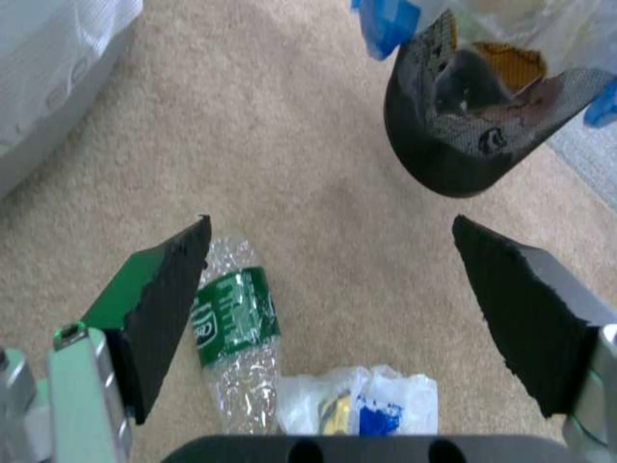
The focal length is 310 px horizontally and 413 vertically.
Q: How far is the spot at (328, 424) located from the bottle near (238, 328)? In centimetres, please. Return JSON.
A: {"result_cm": 10.2}
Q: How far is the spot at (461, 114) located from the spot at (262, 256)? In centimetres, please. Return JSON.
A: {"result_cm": 24.7}
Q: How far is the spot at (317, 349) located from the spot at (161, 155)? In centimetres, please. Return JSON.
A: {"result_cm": 24.3}
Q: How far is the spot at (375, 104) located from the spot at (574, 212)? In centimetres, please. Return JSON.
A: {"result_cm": 53.9}
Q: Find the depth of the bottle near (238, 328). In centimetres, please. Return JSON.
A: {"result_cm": 28.2}
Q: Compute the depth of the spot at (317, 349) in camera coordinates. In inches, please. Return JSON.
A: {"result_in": 13.9}
